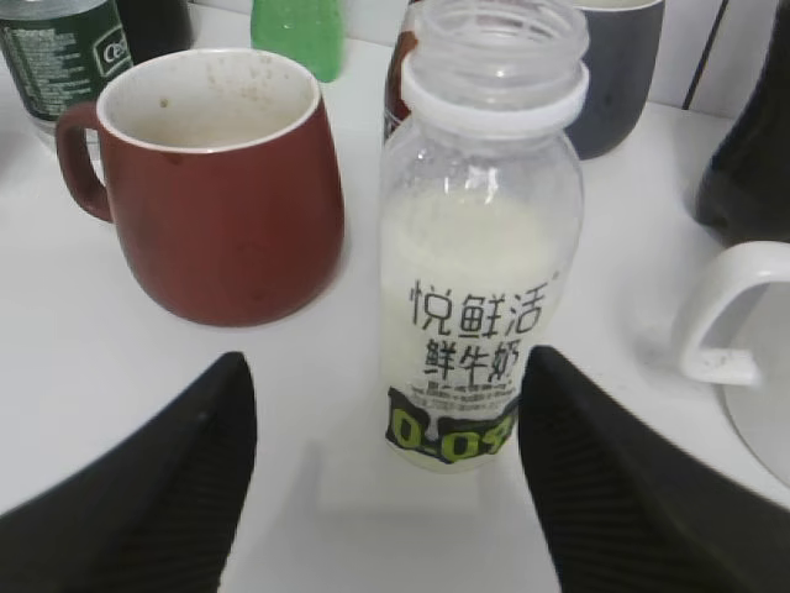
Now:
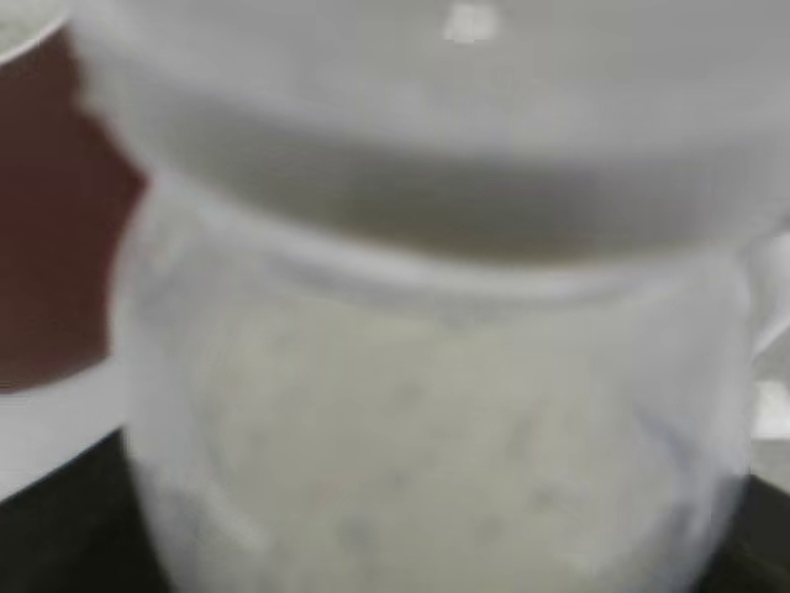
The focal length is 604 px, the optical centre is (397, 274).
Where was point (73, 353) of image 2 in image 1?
[292, 303]
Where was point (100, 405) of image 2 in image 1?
[305, 337]
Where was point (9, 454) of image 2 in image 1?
[255, 359]
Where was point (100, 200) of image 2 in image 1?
[321, 210]
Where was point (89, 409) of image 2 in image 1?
[299, 338]
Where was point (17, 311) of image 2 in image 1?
[273, 272]
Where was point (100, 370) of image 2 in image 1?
[303, 317]
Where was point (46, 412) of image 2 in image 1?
[274, 338]
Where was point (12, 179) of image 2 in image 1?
[287, 194]
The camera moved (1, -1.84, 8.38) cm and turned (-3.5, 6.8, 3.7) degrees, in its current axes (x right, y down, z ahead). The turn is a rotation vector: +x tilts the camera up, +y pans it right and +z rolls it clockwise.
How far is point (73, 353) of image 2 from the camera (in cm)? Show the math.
Match in image 1: (292, 303)
Lens distortion: small
Without the rotation = (292, 303) rotated by (3.5, -6.8, -3.7) degrees = (217, 276)
Shift in x = 217 - 73 = 144 px
Pixels from centre = 217 - 397 = -180 px
Depth = (focal length * move right - pixels from centre * move ahead) / shift = (604 * 1 - (-180) * 8.38) / 144 = (604 - (-1508.4)) / 144 = 2112.4 / 144 = 14.7 cm
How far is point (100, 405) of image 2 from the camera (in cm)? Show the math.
Match in image 1: (305, 337)
Lens distortion: small
Without the rotation = (305, 337) rotated by (3.5, -6.8, -3.7) degrees = (234, 309)
Shift in x = 234 - 100 = 134 px
Pixels from centre = 234 - 397 = -163 px
Depth = (focal length * move right - pixels from centre * move ahead) / shift = (604 * 1 - (-163) * 8.38) / 134 = (604 - (-1365.94)) / 134 = 1969.94 / 134 = 14.7 cm
